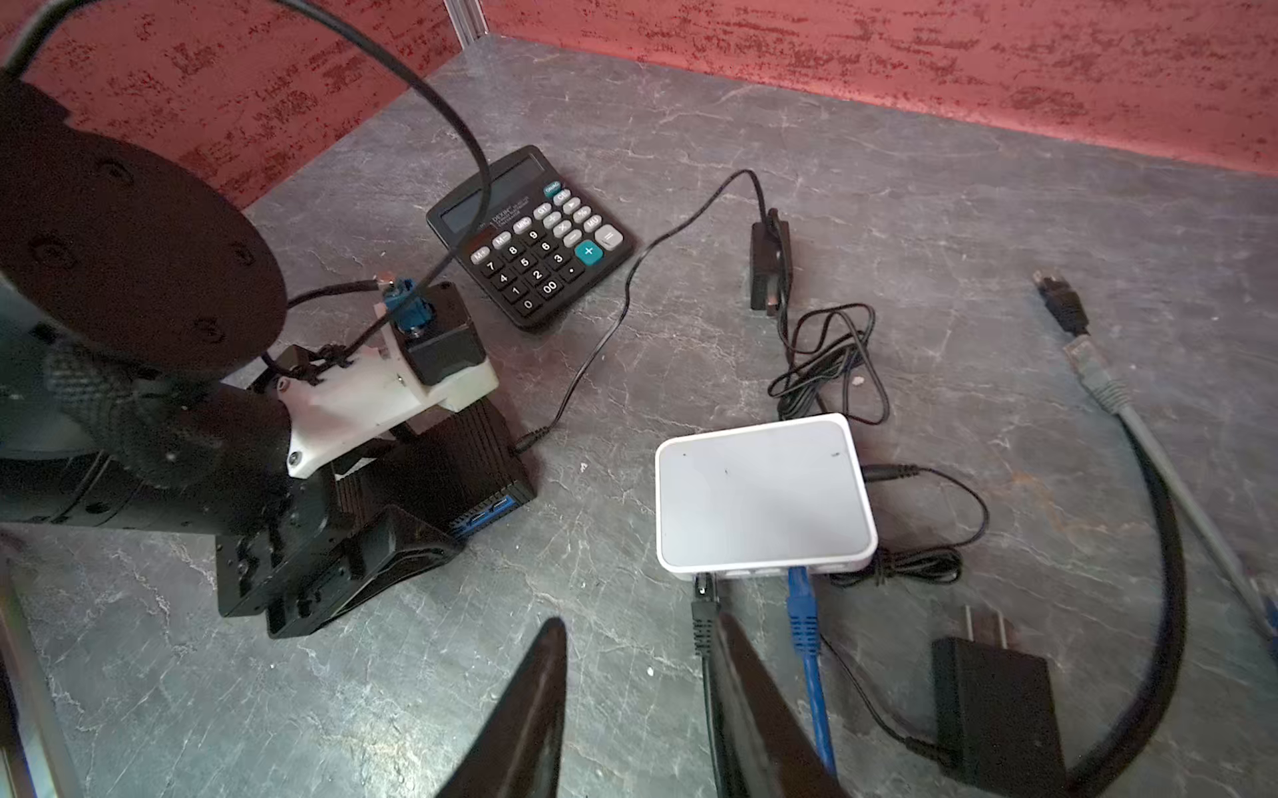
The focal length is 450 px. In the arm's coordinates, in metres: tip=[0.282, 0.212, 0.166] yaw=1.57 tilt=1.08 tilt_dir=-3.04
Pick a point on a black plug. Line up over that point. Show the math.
Black plug: at (996, 710)
Where the gripper would land: (682, 686)
Gap right in the picture ≈ 0.125 m
Gap up in the picture ≈ -0.010 m
Picture right, in the arm's axes = (cos(yaw), sin(yaw)) = (cos(1.57), sin(1.57)) = (0.001, 1.000)
Picture up, in the arm's axes = (-sin(yaw), cos(yaw)) = (-1.000, 0.001)
Move = gap right × picture right + gap up × picture up = 0.125 × (0.001, 1.000) + (-0.010) × (-1.000, 0.001) = (0.010, 0.125) m
New position = tip + move = (0.282, 0.212) + (0.010, 0.125) = (0.292, 0.337) m
Distance to move = √(0.010² + 0.125²) = 0.125 m
Lined up before the move (within 0.02 m)? 0.125 ≥ 0.02, so no
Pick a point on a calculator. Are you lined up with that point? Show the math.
Calculator: at (548, 245)
Where the gripper would land: (682, 686)
Gap right in the picture ≈ -0.088 m
Gap up in the picture ≈ 0.289 m
Picture right, in the arm's axes = (cos(yaw), sin(yaw)) = (cos(1.57), sin(1.57)) = (0.001, 1.000)
Picture up, in the arm's axes = (-sin(yaw), cos(yaw)) = (-1.000, 0.001)
Move = gap right × picture right + gap up × picture up = -0.088 × (0.001, 1.000) + 0.289 × (-1.000, 0.001) = (-0.289, -0.088) m
New position = tip + move = (0.282, 0.212) + (-0.289, -0.088) = (-0.007, 0.124) m
Distance to move = √((-0.289)² + (-0.088)²) = 0.302 m
Lined up (within 0.02 m)? 0.302 ≥ 0.02, so no
